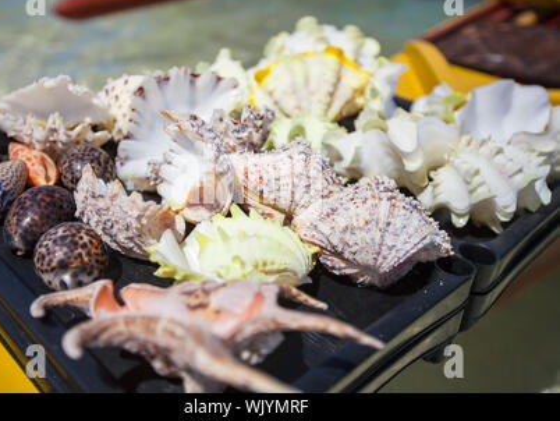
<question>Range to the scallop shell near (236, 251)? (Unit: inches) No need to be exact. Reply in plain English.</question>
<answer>About 16 in.</answer>
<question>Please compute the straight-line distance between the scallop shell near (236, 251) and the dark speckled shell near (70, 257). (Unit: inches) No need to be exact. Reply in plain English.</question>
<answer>It's about 4 in.</answer>
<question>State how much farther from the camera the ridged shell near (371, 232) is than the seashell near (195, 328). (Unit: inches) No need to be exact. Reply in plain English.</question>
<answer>By about 3 in.</answer>
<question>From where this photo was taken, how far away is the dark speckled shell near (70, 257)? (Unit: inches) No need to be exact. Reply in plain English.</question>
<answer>It's roughly 17 in from the lens.</answer>
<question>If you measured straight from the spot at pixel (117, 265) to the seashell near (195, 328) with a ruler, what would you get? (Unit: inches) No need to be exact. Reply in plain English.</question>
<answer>~5 in</answer>
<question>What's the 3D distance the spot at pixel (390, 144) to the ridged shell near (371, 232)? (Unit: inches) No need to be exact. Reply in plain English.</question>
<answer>Around 5 in, point to point.</answer>
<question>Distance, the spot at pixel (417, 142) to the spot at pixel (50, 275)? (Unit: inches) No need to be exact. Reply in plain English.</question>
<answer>Around 11 in.</answer>
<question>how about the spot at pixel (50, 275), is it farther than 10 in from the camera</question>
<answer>yes</answer>
